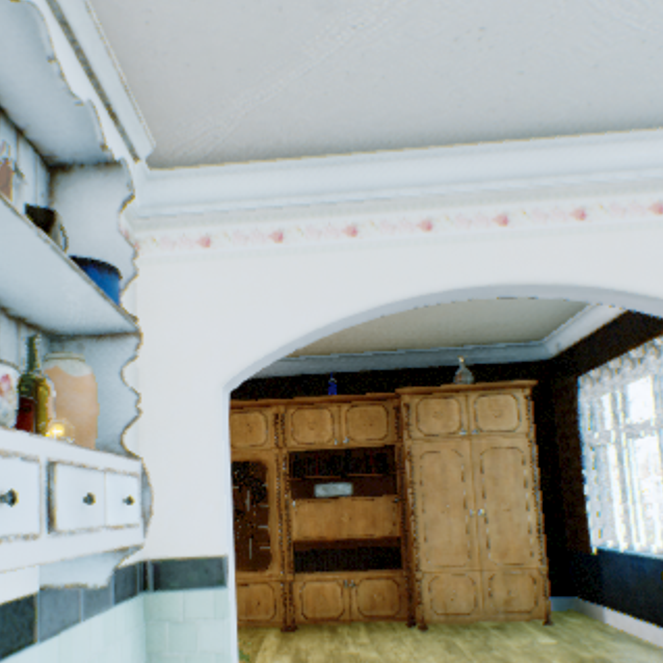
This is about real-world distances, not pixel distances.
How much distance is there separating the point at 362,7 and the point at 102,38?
1.13 metres

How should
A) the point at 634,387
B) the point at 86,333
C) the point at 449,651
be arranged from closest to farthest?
the point at 86,333 → the point at 449,651 → the point at 634,387

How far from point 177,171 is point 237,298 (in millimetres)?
756

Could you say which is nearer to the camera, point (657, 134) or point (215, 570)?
point (215, 570)

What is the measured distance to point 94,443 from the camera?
1.98m

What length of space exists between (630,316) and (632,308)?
103 inches

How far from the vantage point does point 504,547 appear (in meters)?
6.96

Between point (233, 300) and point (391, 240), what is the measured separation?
3.01 feet

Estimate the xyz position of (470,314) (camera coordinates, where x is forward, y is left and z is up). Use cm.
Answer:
(700, -138, 12)

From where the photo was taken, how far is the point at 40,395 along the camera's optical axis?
1.93m

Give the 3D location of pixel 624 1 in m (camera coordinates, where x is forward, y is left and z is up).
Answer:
(2.85, -1.09, 1.22)

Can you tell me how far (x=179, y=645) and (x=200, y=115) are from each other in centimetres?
262

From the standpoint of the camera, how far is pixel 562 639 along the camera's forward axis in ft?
20.0

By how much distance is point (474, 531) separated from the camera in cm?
700

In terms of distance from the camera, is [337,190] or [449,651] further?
[449,651]

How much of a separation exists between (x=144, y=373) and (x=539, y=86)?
2.36 meters

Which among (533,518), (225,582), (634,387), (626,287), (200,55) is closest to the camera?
(200,55)

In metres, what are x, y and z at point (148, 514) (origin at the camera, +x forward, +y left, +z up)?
(2.12, 0.62, -0.62)

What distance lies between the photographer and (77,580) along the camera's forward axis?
206 cm

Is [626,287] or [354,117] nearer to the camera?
[354,117]

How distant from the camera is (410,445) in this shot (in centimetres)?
722

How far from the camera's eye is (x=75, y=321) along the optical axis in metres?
2.11

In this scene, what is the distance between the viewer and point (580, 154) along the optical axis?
381 cm
